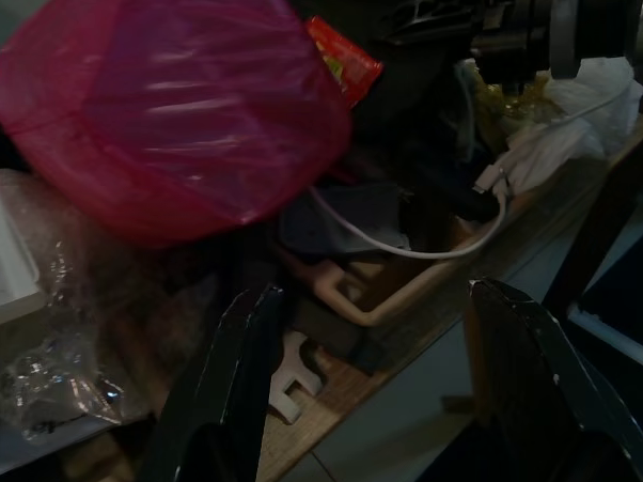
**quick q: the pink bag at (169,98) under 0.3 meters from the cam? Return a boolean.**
true

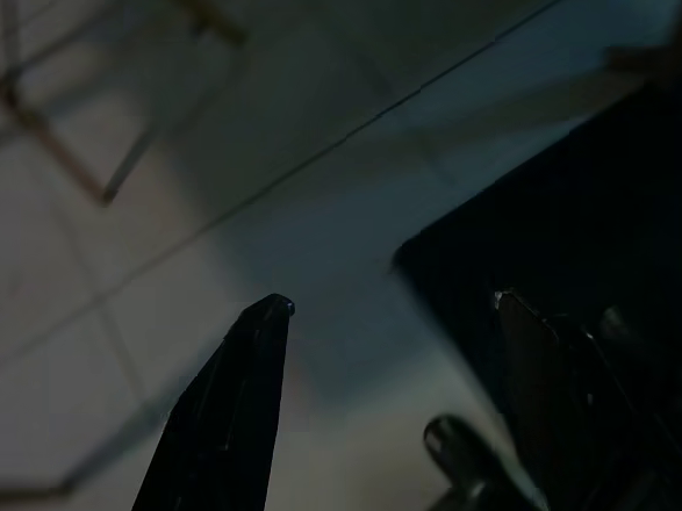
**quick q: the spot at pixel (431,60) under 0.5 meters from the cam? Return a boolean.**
false

